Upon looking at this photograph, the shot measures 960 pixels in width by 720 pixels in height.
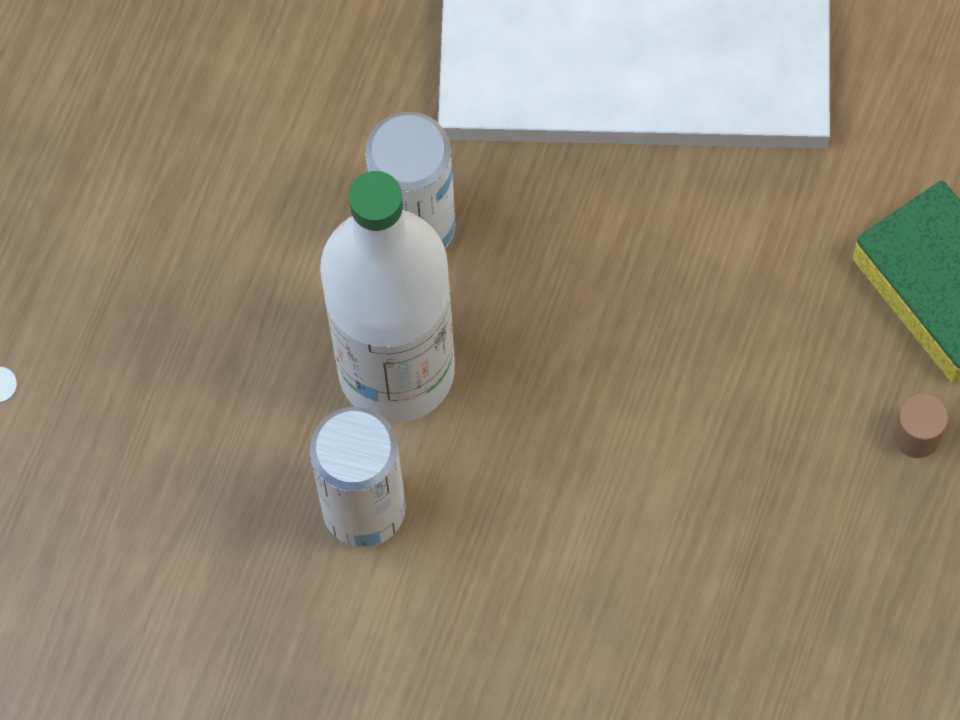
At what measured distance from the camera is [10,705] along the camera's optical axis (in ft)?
6.976

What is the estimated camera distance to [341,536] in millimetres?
2140

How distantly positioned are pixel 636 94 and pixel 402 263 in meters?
0.320

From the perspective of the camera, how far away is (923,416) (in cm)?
213.5

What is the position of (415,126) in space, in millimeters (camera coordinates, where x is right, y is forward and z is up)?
(-40, 2105, 145)

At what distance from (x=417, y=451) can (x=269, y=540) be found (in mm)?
111

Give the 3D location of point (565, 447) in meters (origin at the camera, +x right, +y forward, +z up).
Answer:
(0.055, 2.176, -0.056)

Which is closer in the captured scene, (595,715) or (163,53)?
(595,715)

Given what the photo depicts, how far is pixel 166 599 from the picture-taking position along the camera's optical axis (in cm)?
214.7

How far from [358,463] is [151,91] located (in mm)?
363

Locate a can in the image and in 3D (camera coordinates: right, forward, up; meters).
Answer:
[417, 167], at (-0.039, 2.096, 0.119)

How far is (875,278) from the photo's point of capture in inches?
86.36

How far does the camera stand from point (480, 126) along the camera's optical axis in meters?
2.225

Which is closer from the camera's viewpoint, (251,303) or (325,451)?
(325,451)

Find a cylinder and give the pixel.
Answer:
(920, 425)

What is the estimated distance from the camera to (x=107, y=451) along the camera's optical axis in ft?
7.151

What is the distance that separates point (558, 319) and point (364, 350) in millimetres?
193

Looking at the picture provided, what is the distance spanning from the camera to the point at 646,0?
225.3 centimetres
